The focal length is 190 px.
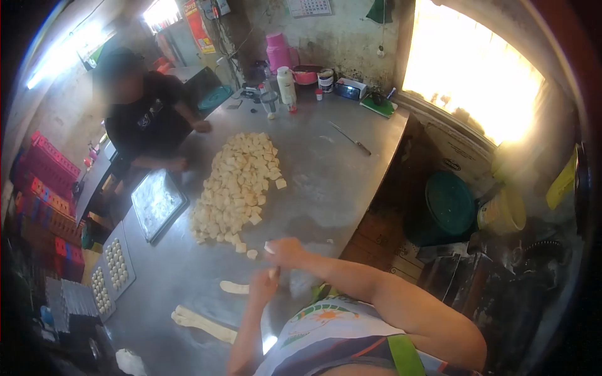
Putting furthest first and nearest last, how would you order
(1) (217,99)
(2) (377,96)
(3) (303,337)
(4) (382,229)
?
(1) (217,99)
(4) (382,229)
(2) (377,96)
(3) (303,337)

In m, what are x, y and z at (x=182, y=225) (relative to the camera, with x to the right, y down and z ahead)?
(-0.558, 0.169, 0.825)

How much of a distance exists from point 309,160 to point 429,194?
86.5 centimetres

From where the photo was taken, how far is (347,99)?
3.501 ft

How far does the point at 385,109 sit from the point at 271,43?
80.7 centimetres

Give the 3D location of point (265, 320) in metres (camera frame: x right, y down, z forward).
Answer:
(-0.108, 0.477, 0.587)

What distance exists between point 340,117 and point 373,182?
437 mm

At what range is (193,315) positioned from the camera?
1.939 feet

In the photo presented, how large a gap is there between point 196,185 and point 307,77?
3.004ft

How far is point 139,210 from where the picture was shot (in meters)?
0.877

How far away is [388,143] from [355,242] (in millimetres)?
864

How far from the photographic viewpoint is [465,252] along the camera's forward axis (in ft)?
2.357

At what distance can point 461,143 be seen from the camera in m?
0.825

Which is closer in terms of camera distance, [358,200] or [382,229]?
[358,200]

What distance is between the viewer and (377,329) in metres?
0.199

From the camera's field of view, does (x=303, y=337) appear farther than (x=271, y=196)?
No

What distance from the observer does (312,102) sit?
107.8 cm

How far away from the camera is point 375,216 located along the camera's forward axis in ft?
4.419

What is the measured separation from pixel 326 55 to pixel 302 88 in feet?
0.906

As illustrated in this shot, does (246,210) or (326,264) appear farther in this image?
(246,210)

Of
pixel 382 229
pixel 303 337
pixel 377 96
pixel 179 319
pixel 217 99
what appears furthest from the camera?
pixel 217 99

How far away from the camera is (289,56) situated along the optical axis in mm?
1020

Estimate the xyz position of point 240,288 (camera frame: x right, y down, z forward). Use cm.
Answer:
(-20.9, 37.2, 64.3)
